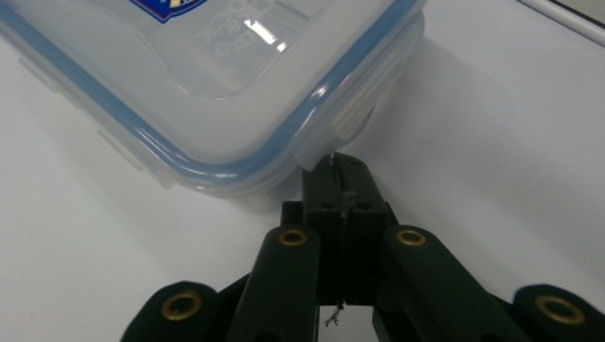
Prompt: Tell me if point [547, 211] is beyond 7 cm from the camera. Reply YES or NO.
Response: YES

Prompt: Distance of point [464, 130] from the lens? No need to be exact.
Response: It's roughly 13 cm from the lens.

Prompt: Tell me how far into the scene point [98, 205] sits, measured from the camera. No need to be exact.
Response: Roughly 13 cm.

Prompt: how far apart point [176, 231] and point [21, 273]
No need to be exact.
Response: My estimate is 6 cm.

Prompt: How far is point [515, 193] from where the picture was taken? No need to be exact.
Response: It's about 12 cm away.

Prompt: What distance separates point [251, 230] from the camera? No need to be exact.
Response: It's 12 cm away.

